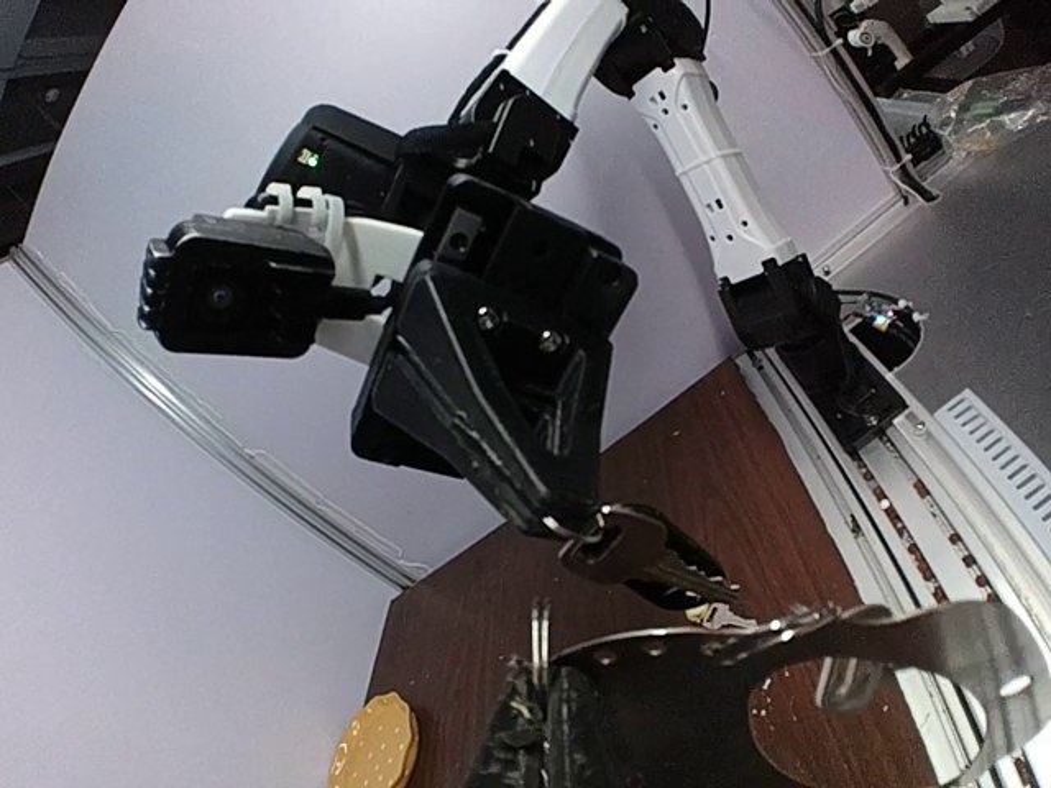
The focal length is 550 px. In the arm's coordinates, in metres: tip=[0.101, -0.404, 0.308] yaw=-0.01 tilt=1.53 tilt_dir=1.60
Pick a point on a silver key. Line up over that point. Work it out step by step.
Silver key: at (633, 550)
Where the gripper would land: below the picture
Gap right in the picture: about 0.016 m
Gap up in the picture: about 0.038 m
Picture right, in the arm's axes = (cos(yaw), sin(yaw)) = (cos(-0.01), sin(-0.01)) = (1.000, -0.010)
Picture up, in the arm's axes = (-sin(yaw), cos(yaw)) = (0.010, 1.000)
Move = gap right * picture right + gap up * picture up = 0.016 * (1.000, -0.010) + 0.038 * (0.010, 1.000) = (0.016, 0.038) m
New position = tip + move = (0.101, -0.404) + (0.016, 0.038) = (0.117, -0.366) m
Length of the move = sqrt(0.016^2 + 0.038^2) = 0.041 m
Lined up before moving (within 0.02 m)? 0.041 >= 0.02, so no
